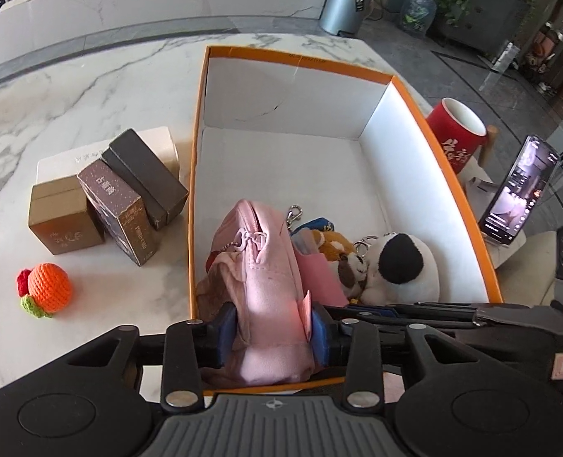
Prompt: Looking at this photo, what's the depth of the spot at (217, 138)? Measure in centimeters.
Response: 35 centimeters

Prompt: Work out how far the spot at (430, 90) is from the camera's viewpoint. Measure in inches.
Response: 59 inches

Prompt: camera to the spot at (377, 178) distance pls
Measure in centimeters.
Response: 36 centimeters

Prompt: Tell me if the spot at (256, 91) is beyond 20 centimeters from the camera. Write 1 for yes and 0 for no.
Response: 1

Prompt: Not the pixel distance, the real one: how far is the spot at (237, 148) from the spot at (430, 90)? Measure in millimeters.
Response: 1618 millimeters

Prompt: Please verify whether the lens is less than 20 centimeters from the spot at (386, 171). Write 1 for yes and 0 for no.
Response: 0

